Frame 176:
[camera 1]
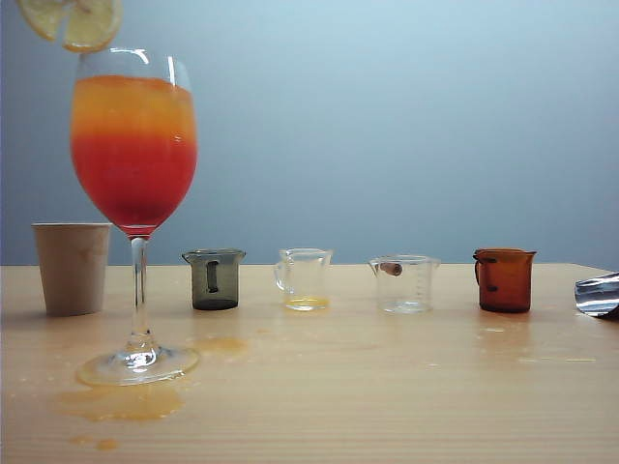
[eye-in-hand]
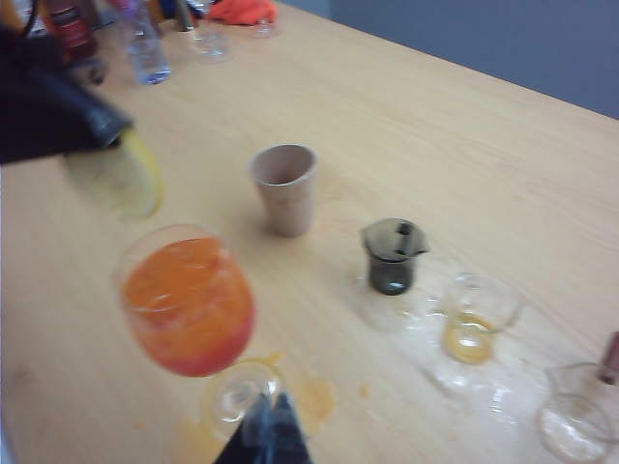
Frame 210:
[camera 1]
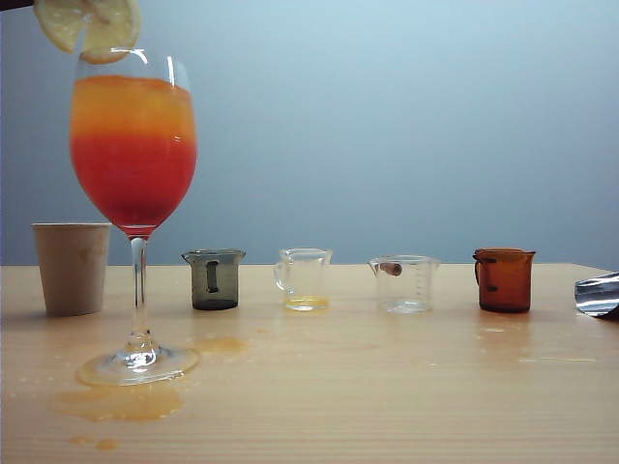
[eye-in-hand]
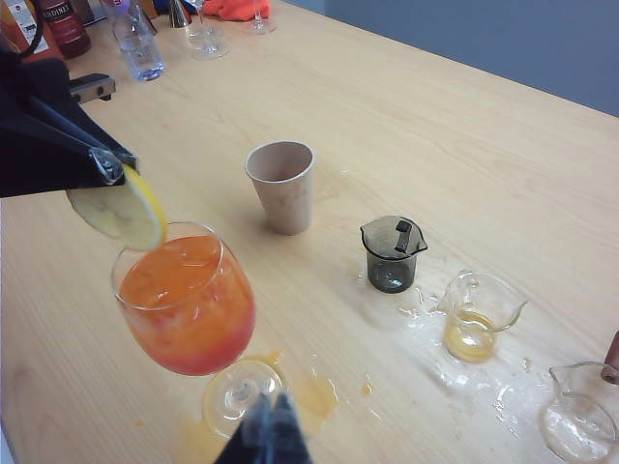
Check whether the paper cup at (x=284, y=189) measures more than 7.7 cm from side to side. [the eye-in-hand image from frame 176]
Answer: no
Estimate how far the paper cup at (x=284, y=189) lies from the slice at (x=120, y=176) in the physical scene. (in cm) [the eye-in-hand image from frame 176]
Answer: Around 23.8 cm.
